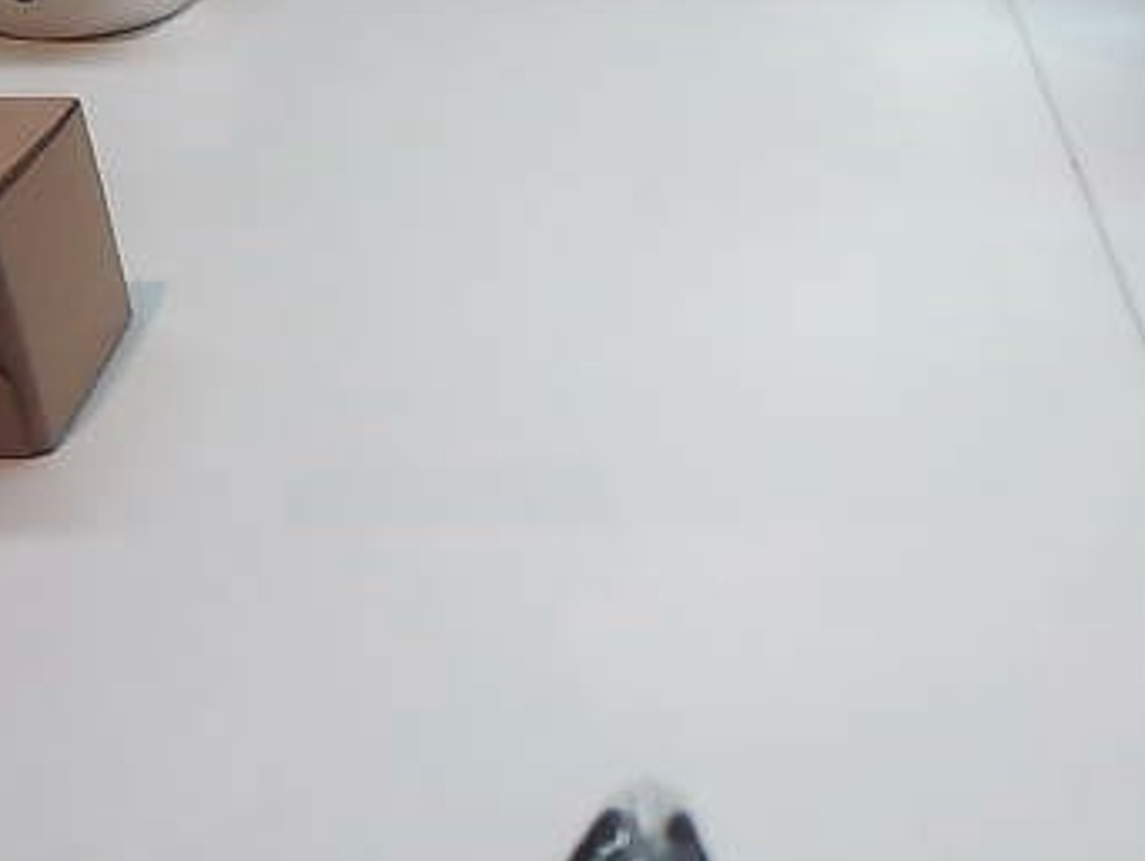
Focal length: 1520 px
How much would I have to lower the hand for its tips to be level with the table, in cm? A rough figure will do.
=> The drop is 15 centimetres.
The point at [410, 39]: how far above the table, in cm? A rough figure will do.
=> It's 0 centimetres up.
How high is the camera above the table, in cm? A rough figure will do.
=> It's 23 centimetres up.
